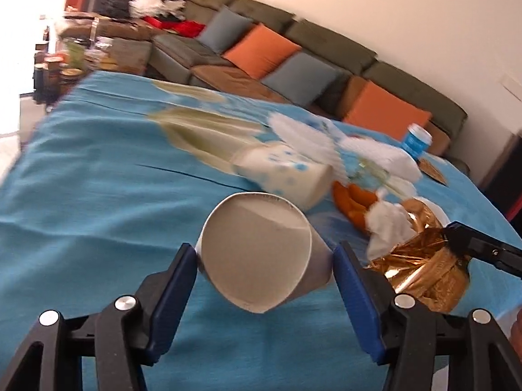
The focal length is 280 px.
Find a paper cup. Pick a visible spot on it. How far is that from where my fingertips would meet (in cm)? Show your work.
Where the fingertips would meet: at (263, 247), depth ~ 13.1 cm
Paper cup: at (259, 250), depth ~ 10.6 cm
Forward = object depth - fingertip depth = 10.6 - 13.1 = -2.5 cm
Right of the fingertips ~ -0.1 cm
Down from the fingertips ~ -0.5 cm
Straight-line distance = sqrt(forward**2 + right**2 + down**2) = sqrt((-2.5)**2 + (-0.1)**2 + (-0.5)**2) = 2.6 cm
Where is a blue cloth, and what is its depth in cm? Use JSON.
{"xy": [97, 205], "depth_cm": 16.8}
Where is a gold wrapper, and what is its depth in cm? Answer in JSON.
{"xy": [421, 269], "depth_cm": 14.3}
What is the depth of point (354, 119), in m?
1.433
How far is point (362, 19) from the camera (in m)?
1.656
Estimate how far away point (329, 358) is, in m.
0.142
